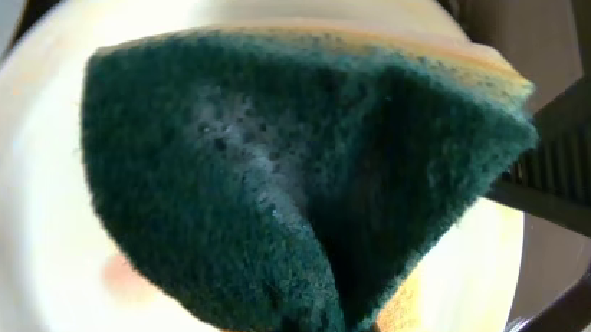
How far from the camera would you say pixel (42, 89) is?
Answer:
Looks like 13.0cm.
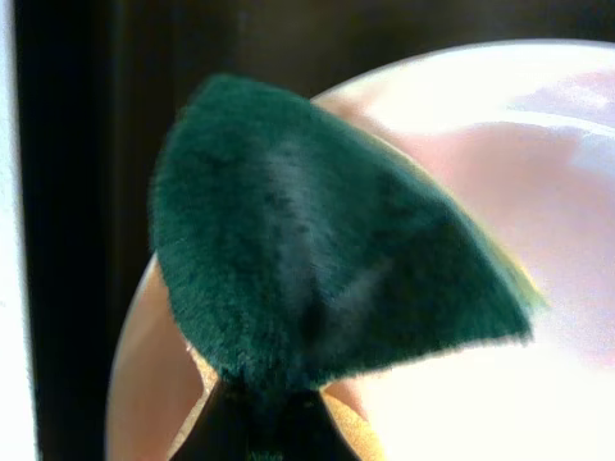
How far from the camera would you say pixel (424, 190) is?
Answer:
Looks like 10.8cm.
